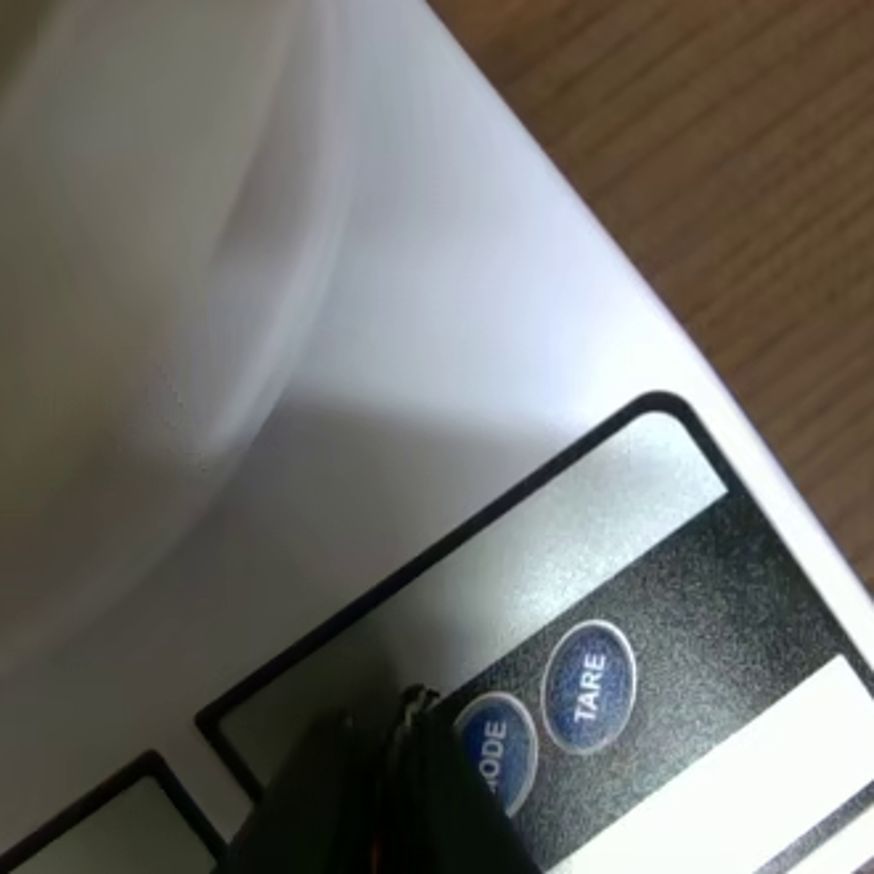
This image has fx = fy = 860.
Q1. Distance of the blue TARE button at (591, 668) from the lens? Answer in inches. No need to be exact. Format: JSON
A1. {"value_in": 4}

